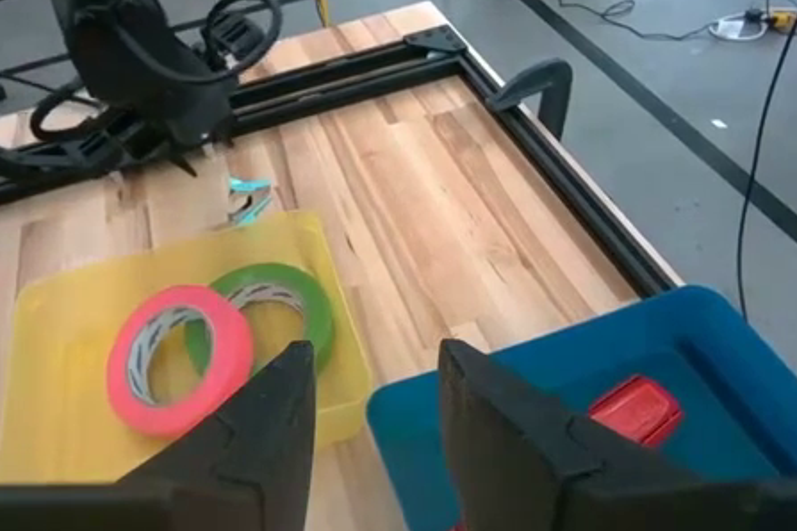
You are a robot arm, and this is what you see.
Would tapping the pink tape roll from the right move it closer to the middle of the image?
No
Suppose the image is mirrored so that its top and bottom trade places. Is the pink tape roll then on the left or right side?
Left
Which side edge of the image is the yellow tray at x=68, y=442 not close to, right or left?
Right
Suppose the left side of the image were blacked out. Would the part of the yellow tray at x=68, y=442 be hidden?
Yes
